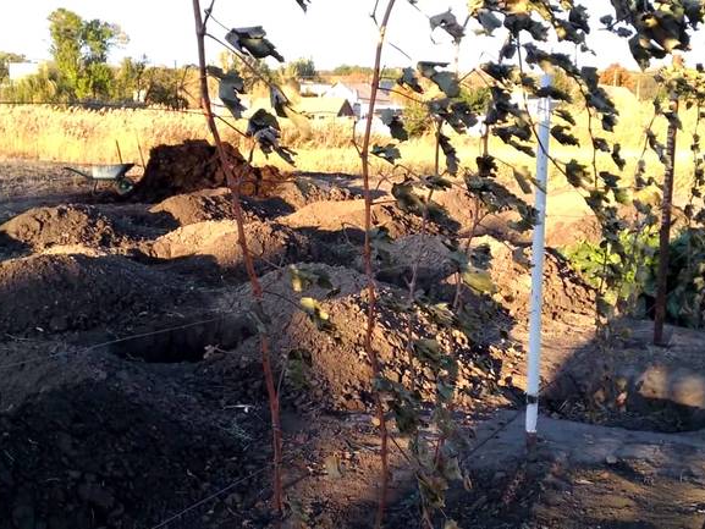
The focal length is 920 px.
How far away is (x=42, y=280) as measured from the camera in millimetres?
6795

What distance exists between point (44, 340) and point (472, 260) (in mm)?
4237

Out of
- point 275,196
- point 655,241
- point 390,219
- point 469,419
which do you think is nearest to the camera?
point 469,419

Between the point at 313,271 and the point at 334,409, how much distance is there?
3.29 meters

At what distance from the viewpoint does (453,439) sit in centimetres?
241

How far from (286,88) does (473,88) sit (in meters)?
0.50

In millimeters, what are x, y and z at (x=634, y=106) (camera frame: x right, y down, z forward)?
(3612, -2017, 11846)

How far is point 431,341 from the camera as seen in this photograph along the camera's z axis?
2.12 m

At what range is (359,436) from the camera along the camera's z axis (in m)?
4.72

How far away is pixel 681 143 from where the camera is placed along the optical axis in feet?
92.9

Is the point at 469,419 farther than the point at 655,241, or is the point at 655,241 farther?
the point at 655,241

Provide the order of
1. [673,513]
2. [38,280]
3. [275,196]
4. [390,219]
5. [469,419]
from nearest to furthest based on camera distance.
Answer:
[673,513] < [469,419] < [38,280] < [390,219] < [275,196]

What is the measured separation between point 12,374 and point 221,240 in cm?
468

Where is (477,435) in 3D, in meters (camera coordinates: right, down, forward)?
(0.65, 0.89, 4.81)

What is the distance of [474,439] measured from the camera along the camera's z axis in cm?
466

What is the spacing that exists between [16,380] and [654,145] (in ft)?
10.8

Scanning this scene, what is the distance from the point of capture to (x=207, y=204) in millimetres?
12728

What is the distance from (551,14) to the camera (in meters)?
1.86

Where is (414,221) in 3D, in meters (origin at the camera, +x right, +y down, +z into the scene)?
(0.81, -0.55, 11.98)

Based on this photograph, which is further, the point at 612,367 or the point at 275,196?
the point at 275,196

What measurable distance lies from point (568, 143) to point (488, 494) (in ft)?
8.05

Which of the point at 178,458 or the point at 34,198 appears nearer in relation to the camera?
the point at 178,458

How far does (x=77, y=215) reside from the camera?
1081 centimetres
